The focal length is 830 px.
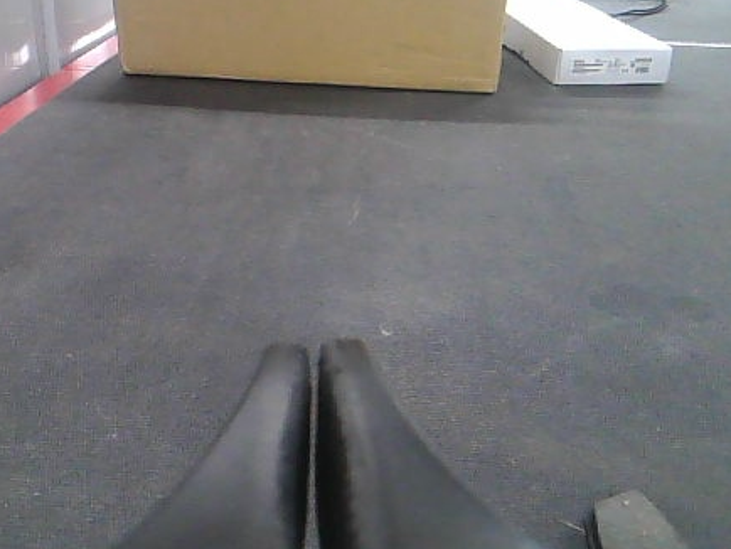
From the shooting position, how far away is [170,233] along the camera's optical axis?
592 mm

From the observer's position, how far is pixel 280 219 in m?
0.621

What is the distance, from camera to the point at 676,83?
1.042 m

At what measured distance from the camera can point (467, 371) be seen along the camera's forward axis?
1.487ft

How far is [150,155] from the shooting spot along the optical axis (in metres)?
0.738

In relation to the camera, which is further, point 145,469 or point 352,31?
point 352,31

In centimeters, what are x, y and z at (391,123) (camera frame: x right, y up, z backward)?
(2.7, 15.6, -85.4)

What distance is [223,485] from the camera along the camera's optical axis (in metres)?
0.084

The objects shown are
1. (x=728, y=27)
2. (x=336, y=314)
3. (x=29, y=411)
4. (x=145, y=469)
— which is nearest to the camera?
(x=145, y=469)

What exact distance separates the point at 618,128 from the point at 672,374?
459 mm

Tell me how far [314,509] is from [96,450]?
11.50 inches

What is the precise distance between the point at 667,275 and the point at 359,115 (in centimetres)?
40.8

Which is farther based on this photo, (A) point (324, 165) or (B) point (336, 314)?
(A) point (324, 165)

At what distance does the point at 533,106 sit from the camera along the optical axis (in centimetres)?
92.4

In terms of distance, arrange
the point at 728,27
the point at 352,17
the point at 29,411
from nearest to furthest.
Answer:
the point at 29,411
the point at 352,17
the point at 728,27

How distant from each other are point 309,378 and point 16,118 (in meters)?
0.815

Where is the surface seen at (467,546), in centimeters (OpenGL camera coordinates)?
(0.8, -2.3, -7.4)

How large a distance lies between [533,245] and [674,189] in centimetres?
18.4

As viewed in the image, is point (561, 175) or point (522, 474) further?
point (561, 175)

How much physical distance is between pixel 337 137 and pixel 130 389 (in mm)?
438

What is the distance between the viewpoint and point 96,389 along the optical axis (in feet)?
1.390

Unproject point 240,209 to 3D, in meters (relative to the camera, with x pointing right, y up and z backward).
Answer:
(-0.097, 0.050, -0.635)

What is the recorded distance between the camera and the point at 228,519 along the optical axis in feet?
0.255
